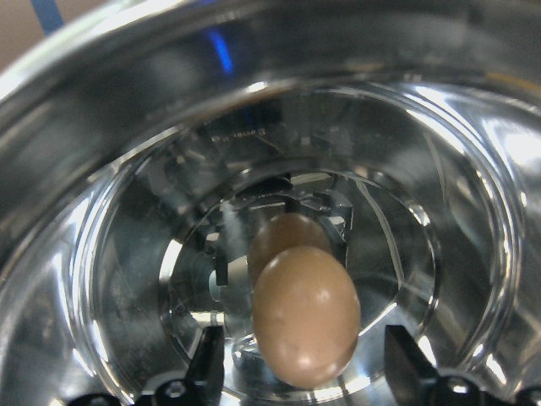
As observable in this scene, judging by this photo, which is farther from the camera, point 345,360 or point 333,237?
point 333,237

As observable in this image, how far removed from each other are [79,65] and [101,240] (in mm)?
106

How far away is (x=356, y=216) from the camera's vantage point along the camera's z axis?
6.94 inches

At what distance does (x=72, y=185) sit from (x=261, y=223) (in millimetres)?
103

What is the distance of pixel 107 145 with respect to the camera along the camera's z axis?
7.3 cm

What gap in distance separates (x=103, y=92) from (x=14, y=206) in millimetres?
28

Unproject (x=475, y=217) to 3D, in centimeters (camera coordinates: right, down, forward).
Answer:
(8.6, 0.7, 16.6)

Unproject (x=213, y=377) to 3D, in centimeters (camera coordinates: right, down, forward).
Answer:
(-2.1, 6.1, 13.5)

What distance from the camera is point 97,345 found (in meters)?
0.16

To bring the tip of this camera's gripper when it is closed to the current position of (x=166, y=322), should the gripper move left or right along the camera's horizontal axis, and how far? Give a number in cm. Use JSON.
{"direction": "left", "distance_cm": 6.1}

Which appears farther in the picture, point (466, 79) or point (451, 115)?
point (451, 115)

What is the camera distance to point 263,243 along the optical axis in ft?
0.55

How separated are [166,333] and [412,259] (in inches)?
4.72

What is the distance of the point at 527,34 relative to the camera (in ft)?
0.24

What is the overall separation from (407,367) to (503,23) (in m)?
0.11

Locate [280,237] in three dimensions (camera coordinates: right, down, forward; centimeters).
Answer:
(0.3, 1.5, 16.6)

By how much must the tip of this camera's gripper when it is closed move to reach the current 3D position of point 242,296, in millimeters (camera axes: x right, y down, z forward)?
(-27, -15, 20)

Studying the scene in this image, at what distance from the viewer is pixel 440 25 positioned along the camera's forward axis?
0.07 metres

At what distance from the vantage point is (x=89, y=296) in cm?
15.3

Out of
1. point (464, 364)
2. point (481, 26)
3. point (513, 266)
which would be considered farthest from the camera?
point (464, 364)

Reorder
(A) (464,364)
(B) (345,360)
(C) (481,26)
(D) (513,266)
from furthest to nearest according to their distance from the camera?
(A) (464,364) → (D) (513,266) → (B) (345,360) → (C) (481,26)

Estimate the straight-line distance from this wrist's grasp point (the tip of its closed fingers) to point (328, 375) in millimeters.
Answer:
24

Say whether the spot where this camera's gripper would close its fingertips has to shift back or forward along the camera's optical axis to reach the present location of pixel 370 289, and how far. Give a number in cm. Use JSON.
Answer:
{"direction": "forward", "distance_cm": 2.9}

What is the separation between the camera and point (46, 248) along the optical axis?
0.13 meters

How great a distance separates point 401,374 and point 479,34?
0.11 meters

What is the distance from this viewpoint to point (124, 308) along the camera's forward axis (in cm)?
16.3

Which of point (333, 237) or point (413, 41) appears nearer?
point (413, 41)
